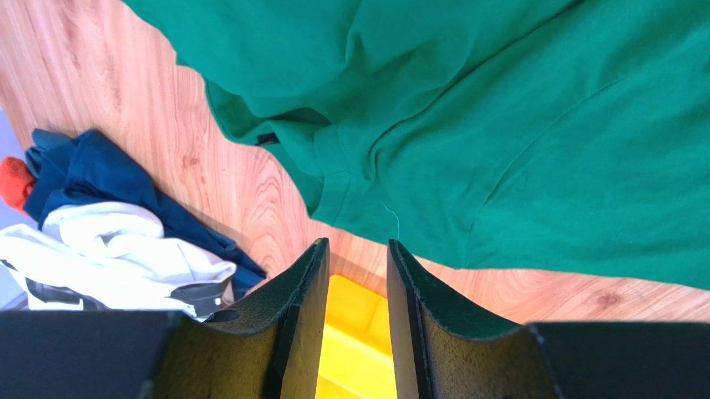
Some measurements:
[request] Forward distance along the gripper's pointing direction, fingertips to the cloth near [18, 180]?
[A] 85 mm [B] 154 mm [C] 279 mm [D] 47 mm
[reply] B
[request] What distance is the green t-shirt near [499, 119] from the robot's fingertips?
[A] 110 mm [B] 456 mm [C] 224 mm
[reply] A
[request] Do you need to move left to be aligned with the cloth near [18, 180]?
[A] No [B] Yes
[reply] B
